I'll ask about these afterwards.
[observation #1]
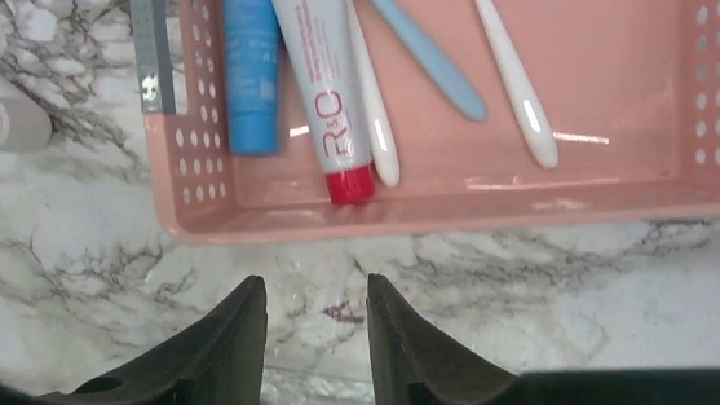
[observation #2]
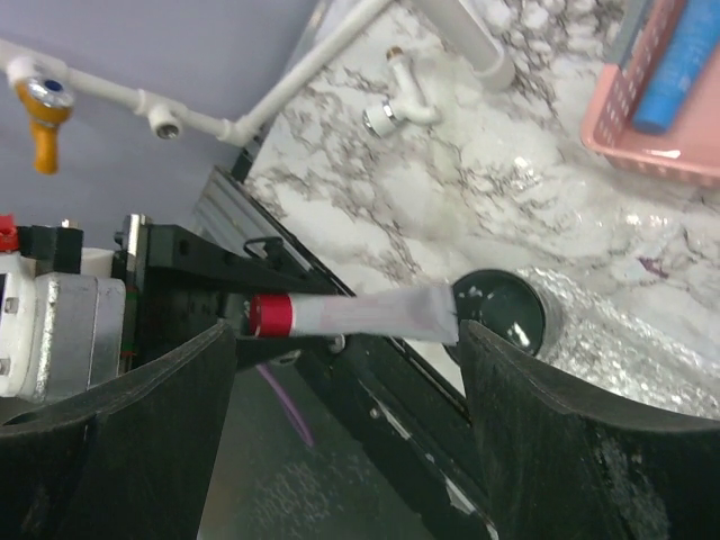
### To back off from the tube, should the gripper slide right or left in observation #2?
left

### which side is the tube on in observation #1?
left

